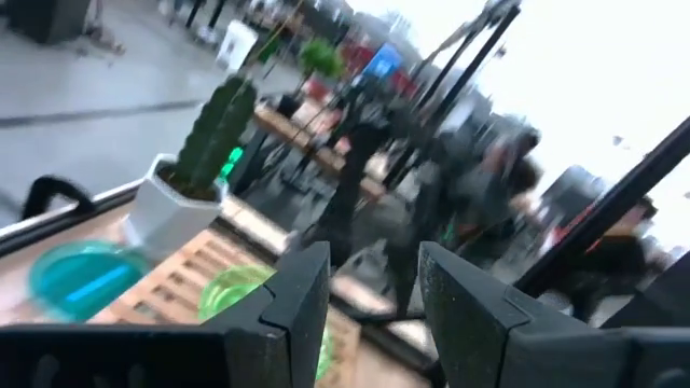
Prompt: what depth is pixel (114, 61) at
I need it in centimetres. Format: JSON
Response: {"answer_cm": 334.5}

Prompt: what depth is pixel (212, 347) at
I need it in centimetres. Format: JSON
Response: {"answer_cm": 3.4}

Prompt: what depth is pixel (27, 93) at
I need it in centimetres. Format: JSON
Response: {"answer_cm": 226.1}

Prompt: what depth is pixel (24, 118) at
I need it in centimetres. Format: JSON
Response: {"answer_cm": 204.8}

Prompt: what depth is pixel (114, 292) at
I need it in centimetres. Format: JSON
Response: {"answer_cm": 50.5}

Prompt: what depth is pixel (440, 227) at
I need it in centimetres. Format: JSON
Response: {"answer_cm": 49.4}

